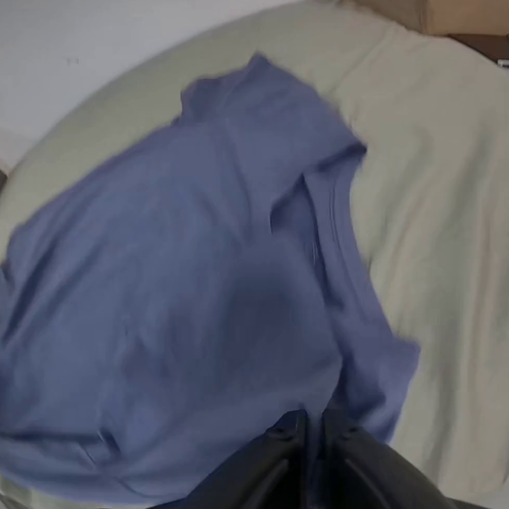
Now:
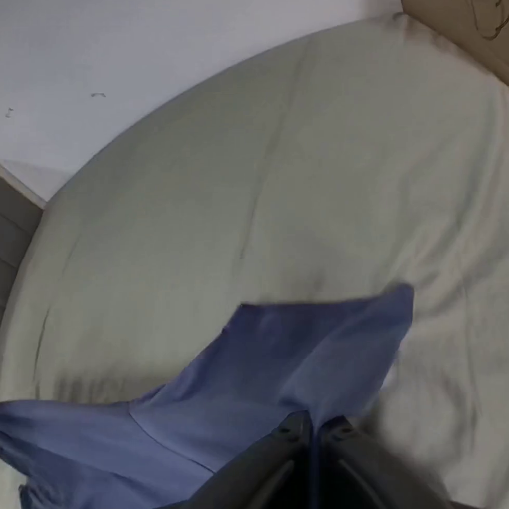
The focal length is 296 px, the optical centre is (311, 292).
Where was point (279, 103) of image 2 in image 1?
[227, 50]
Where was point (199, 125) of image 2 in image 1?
[162, 72]
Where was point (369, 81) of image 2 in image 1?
[297, 31]
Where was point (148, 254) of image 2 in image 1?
[115, 145]
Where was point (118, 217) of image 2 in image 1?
[88, 138]
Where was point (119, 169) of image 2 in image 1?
[88, 114]
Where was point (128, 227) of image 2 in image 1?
[98, 139]
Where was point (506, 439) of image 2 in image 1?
[387, 169]
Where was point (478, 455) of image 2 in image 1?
[366, 179]
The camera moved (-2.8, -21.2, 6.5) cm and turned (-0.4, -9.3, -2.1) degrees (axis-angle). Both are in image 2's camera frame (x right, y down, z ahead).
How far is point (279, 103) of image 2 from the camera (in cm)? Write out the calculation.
Match in image 1: (227, 50)
Lens distortion: too large to triangulate
Depth by eye ≈ 43.6 cm
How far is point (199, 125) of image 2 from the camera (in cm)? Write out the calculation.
Match in image 1: (162, 72)
Lens distortion: too large to triangulate
Depth by eye ≈ 50.6 cm
